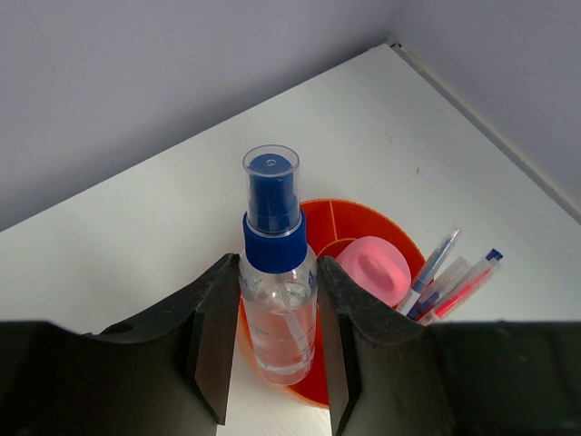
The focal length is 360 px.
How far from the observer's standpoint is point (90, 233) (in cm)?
31.9

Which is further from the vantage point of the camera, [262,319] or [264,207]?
[262,319]

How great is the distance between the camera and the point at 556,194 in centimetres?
50.6

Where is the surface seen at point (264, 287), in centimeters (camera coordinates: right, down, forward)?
(-1.1, 2.4, 13.3)

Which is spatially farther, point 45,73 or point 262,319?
point 45,73

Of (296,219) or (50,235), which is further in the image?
(50,235)

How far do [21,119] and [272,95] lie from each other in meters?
0.284

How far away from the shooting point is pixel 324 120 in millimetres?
441

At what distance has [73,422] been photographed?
43mm

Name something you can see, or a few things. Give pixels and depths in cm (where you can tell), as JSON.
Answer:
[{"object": "clear plastic bottle", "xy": [272, 301]}, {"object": "pink-capped bottle", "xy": [374, 267], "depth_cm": 19.1}]

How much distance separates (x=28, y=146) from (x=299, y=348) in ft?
0.889

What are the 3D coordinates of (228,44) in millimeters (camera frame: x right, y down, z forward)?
(-62, -173, 341)

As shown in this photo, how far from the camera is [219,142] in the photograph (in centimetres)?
39.3

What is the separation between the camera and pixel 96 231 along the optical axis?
322mm

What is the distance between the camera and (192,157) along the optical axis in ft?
1.236

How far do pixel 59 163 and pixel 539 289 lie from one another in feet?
1.693

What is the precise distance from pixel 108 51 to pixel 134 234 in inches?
6.05

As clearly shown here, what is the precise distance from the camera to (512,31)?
1.467 feet
